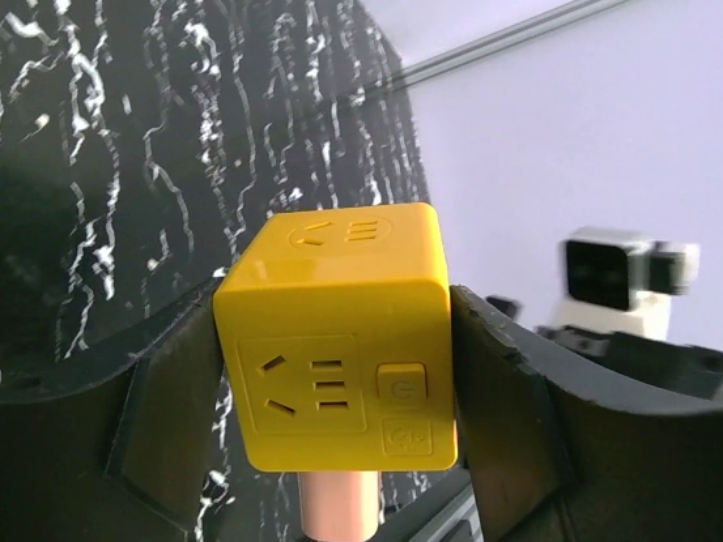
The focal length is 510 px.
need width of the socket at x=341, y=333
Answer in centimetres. 5.5 centimetres
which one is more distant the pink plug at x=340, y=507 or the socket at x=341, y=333 The pink plug
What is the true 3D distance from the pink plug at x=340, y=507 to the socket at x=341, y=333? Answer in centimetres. 7.1 centimetres
